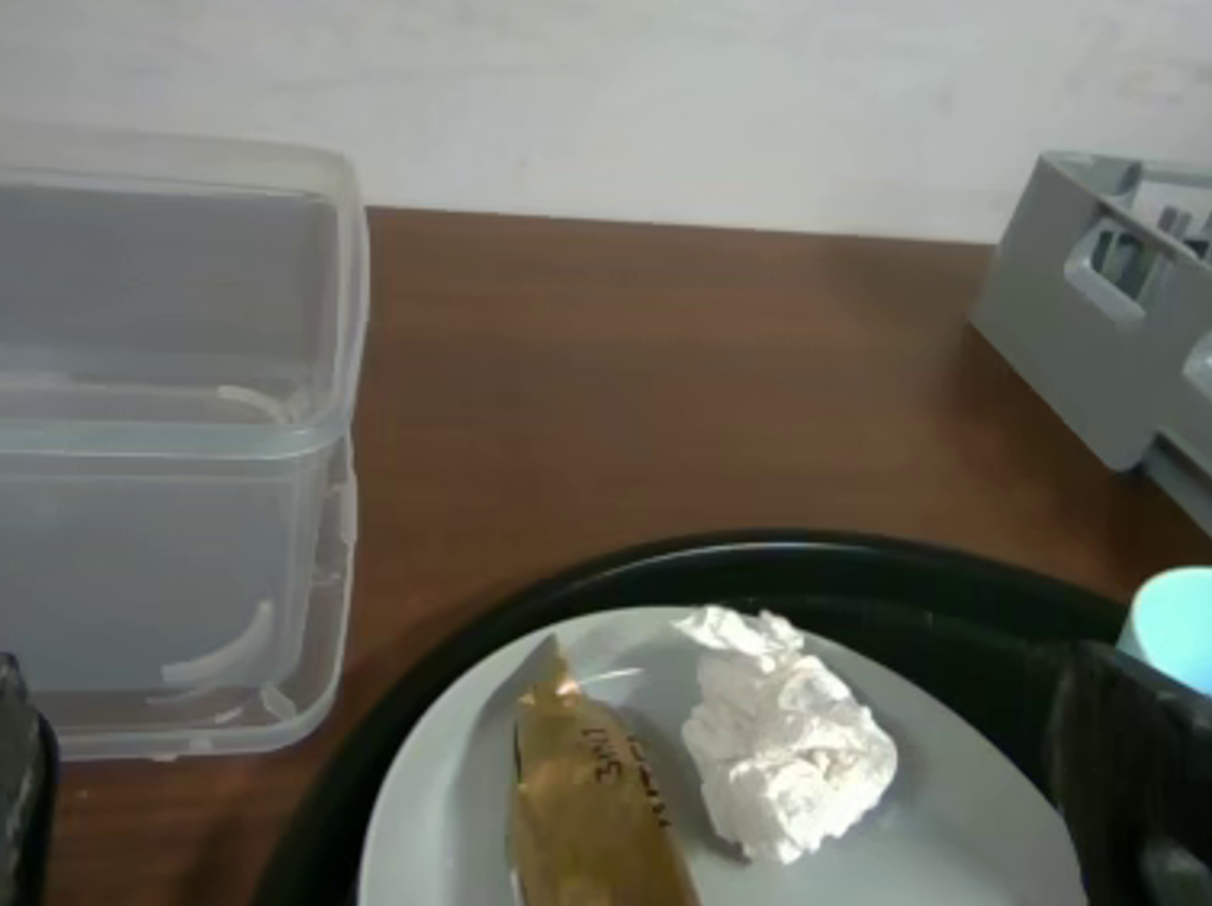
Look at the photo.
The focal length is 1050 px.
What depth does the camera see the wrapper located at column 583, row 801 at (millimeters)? Approximately 255 mm.
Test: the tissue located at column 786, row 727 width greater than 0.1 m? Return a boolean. False
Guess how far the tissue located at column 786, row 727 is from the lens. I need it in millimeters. About 269 mm.
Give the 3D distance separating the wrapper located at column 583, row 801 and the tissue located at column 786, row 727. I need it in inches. About 2.2 in apart.
